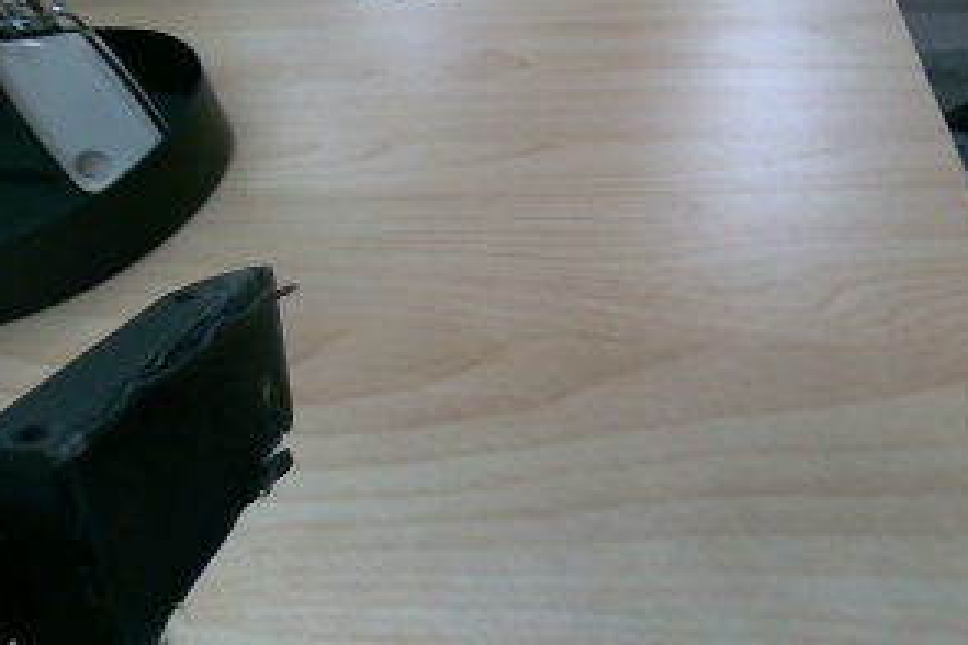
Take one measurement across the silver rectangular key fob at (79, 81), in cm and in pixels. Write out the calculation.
Physical span ≈ 3.6 cm
Opposite edges: (28, 123), (110, 57)
Apparent span = √((110 - 28)² + (123 - 57)²) = 105 px
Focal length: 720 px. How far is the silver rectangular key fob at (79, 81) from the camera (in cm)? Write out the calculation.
Depth = focal length · physical span / apparent span = 720 · 3.6 / 105 = 24.7 cm
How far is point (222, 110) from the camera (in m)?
0.296
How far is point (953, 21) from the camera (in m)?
1.573
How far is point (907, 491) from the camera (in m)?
0.167
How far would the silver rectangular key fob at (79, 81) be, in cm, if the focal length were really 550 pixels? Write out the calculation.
Depth = focal length · physical span / apparent span = 550 · 3.6 / 105 = 18.9 cm
